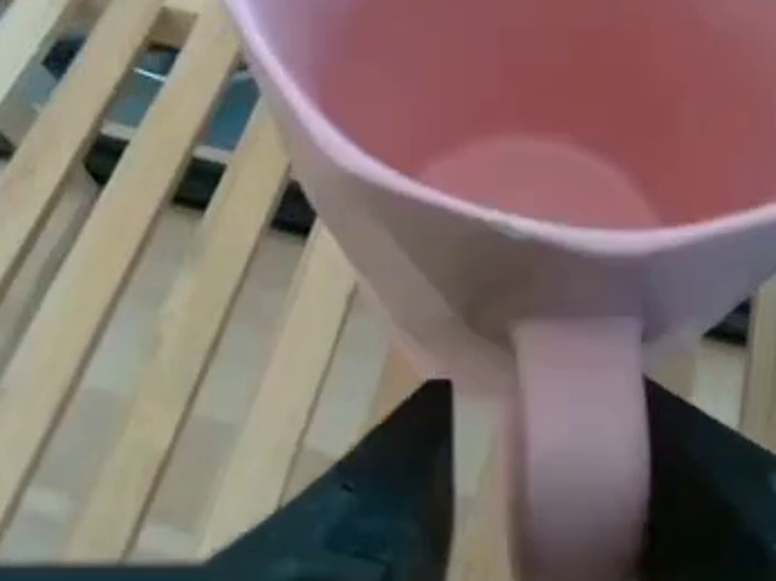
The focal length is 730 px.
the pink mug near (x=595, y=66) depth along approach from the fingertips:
4.6 cm
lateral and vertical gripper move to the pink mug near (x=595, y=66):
1.4 cm to the right; 4.7 cm up
